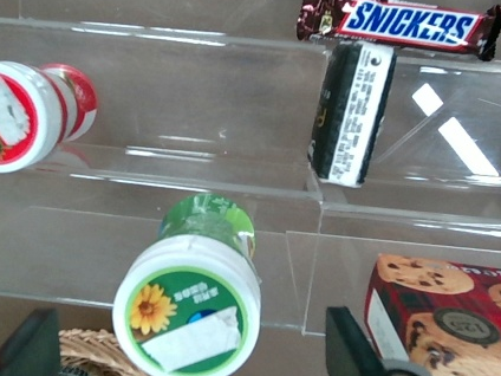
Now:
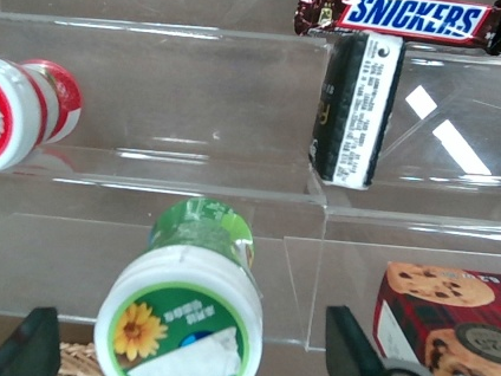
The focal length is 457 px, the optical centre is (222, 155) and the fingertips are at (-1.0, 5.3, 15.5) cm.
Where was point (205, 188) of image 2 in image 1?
[210, 184]
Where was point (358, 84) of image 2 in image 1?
[352, 90]
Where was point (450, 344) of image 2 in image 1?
[428, 326]
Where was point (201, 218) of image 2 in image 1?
[207, 211]
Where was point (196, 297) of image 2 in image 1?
[202, 280]
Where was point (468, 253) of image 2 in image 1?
[456, 248]
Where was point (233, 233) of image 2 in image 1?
[236, 225]
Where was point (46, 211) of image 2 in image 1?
[66, 204]
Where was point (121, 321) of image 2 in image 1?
[136, 299]
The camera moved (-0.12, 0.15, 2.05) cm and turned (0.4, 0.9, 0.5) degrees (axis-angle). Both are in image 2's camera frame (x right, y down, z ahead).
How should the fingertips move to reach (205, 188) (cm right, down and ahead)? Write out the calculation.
Match in image 1: (210, 184)
Lens distortion: small
Without the rotation = (210, 184) rotated by (-0.4, -0.9, -0.5) degrees = (203, 187)
Disparity in x = 203 - 205 = -2 px, too small to triangulate
Depth: about 22.6 cm
Right of the camera = (x - centre x) * depth / focal length = (205 - 222) * 22.6 / 457 = -0.8 cm
Down from the camera = (y - centre y) * depth / focal length = (188 - 155) * 22.6 / 457 = 1.6 cm
From the fingertips = (right, down, depth) - fingertips = (-0.8, 1.6, 22.6) - (-1.0, 5.3, 15.5) = (0.2, -3.7, 7.1) cm
Between the fingers? no
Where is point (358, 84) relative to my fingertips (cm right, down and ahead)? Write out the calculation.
Match in image 1: (352, 90)
Lens distortion: small
Without the rotation = (352, 90) rotated by (-0.4, -0.9, -0.5) degrees = (344, 92)
Disparity in x = 344 - 358 = -14 px
Pixels from centre = 344 - 222 = 122 px
Depth = (focal length * move right - pixels from centre * move ahead) / disparity = (457 * (-0.12) - 122 * 2.05) / (-14) = (-54.84 - 250.1) / (-14) = -304.94 / (-14) = 21.8 cm
Right of the camera = (x - centre x) * depth / focal length = (358 - 222) * 21.8 / 457 = 6.5 cm
Down from the camera = (y - centre y) * depth / focal length = (84 - 155) * 21.8 / 457 = -3.4 cm
From the fingertips = (right, down, depth) - fingertips = (6.5, -3.4, 21.8) - (-1.0, 5.3, 15.5) = (7.5, -8.7, 6.3) cm
Between the fingers? no
